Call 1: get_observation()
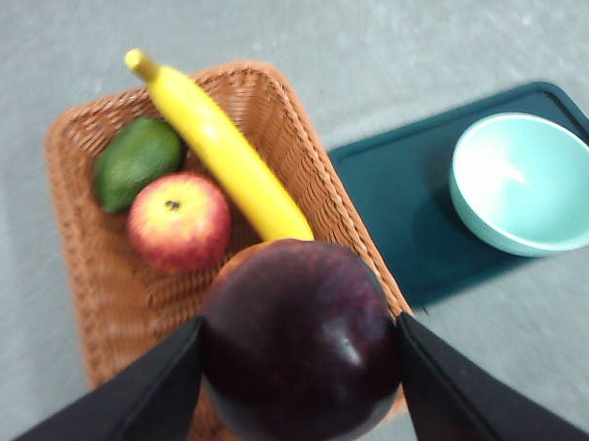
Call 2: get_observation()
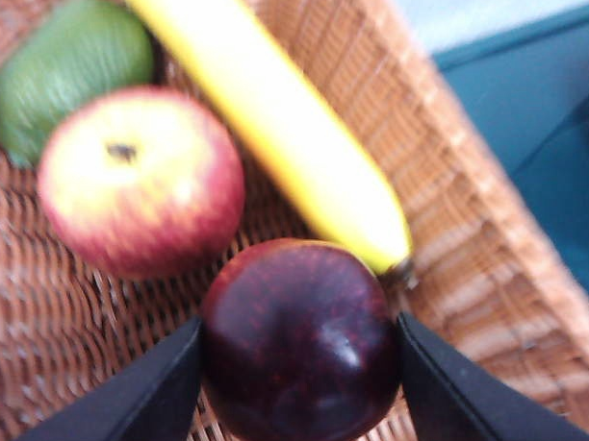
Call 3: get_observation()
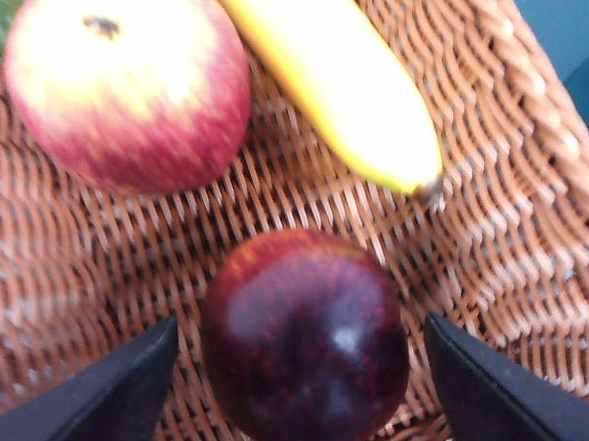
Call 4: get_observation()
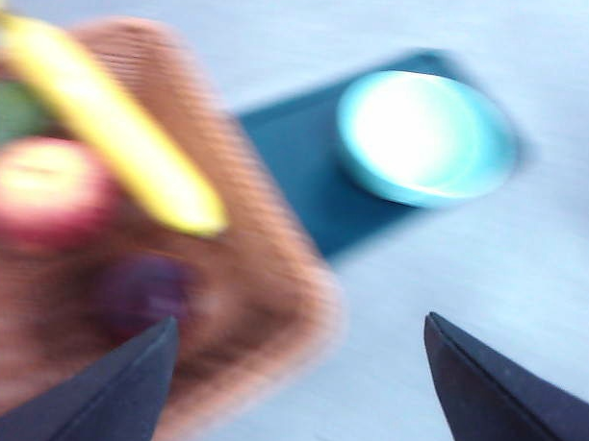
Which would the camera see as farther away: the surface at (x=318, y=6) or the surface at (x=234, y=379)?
The surface at (x=318, y=6).

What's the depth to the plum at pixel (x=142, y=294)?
23.9 cm.

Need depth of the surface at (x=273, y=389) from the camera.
29.4 cm.

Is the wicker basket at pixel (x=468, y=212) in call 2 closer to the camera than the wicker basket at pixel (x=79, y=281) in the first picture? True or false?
True.

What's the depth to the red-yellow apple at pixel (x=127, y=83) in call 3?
11.5 cm.

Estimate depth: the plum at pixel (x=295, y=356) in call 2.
9.8 cm.

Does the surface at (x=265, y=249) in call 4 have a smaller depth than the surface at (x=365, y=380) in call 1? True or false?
False.

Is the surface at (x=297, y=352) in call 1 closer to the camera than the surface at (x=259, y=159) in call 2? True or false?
True.

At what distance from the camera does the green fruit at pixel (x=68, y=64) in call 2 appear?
17.4 cm.

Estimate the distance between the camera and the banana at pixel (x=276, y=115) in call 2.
17.5 cm.

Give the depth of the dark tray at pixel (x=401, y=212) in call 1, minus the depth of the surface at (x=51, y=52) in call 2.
21.0 cm.

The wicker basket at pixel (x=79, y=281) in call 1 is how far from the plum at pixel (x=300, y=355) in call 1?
23.8 cm.

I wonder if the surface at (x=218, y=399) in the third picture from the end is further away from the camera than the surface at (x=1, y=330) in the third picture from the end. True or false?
False.

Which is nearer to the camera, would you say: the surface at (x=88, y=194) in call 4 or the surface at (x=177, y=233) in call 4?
The surface at (x=88, y=194) in call 4.

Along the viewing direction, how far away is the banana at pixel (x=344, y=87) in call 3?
14.3 cm.

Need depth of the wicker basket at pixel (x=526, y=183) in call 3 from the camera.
13.7 cm.

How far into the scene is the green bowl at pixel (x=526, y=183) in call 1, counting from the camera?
39.6 cm.

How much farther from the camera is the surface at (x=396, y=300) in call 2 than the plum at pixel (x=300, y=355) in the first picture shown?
9.6 cm.

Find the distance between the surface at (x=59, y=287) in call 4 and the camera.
28.8 cm.

